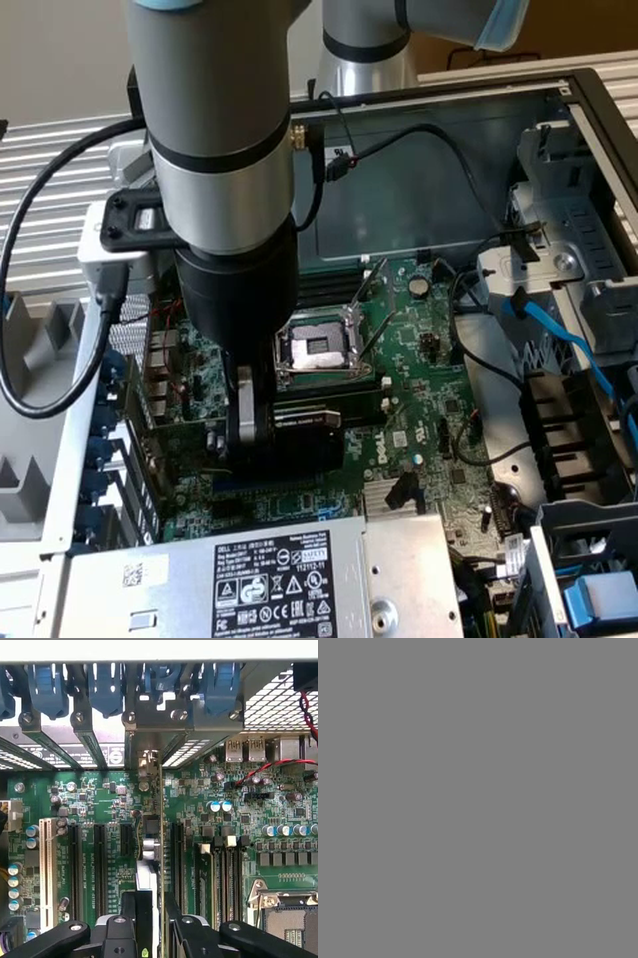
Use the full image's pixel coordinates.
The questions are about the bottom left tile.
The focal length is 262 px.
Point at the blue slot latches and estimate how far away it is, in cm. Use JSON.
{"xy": [106, 686], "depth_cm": 8.7}
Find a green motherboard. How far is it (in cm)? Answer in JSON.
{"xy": [109, 806], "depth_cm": 21.1}
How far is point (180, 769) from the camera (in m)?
0.212
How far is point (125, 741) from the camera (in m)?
0.123
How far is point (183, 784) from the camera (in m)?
0.212
